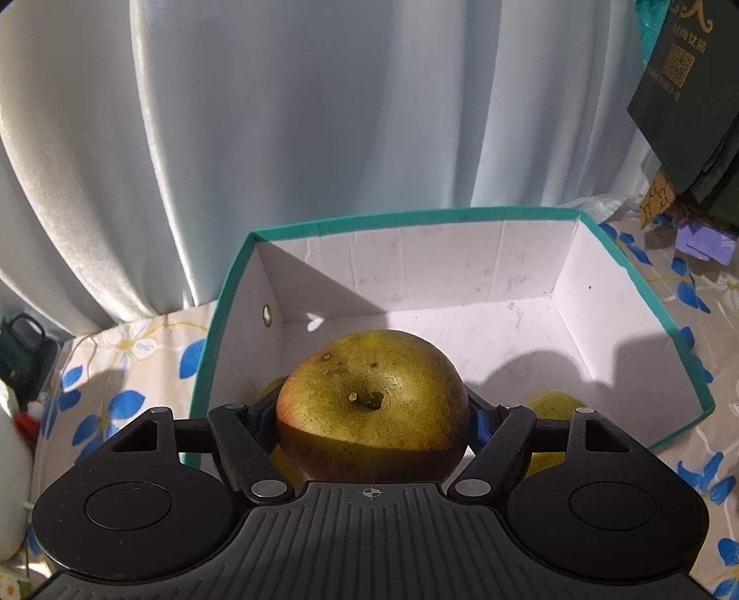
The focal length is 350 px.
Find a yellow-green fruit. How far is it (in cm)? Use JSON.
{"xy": [375, 407], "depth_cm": 10.1}
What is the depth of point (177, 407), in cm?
26.7
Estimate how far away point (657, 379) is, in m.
0.173
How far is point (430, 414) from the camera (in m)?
0.097
